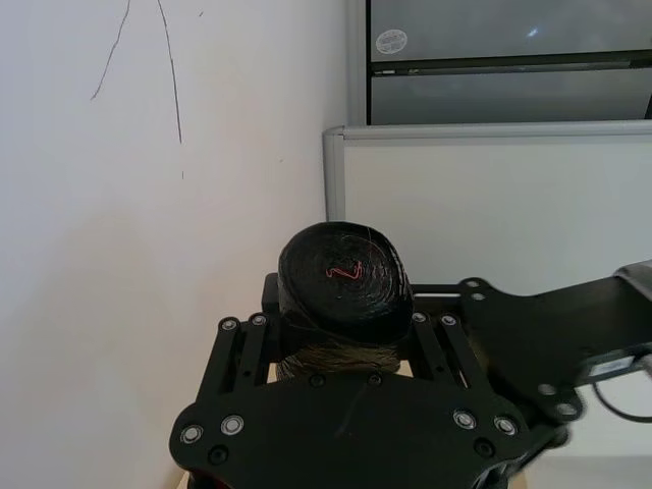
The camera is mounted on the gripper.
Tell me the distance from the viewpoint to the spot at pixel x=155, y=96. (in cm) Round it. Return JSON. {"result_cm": 25}
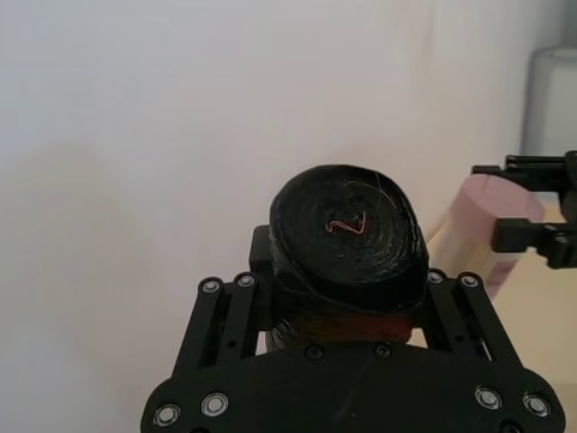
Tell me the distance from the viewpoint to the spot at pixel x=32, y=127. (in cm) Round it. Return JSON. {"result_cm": 21}
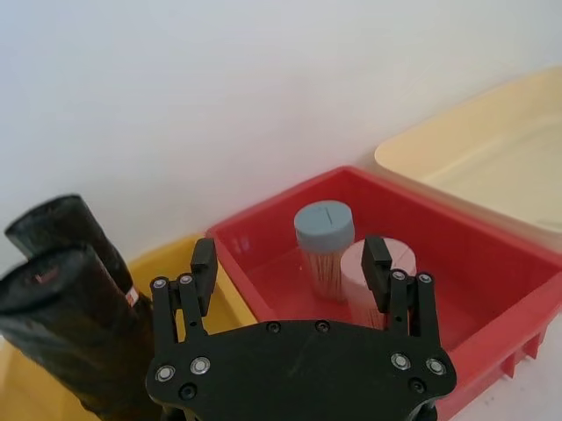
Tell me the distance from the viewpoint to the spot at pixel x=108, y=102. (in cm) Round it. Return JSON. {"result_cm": 28}
